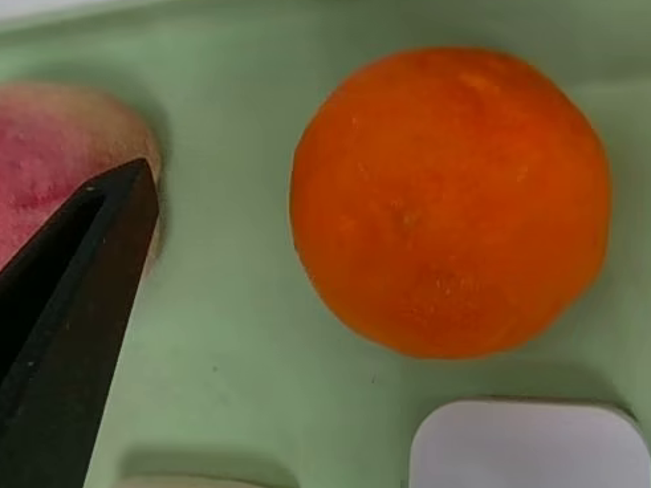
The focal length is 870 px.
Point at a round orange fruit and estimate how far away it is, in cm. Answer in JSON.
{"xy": [450, 188], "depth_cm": 17.3}
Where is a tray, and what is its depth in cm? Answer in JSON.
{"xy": [261, 398], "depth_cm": 26.9}
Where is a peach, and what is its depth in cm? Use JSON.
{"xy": [20, 139], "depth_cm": 21.9}
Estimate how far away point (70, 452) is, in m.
0.096
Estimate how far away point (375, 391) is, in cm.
25.8
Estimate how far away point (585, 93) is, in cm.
24.5
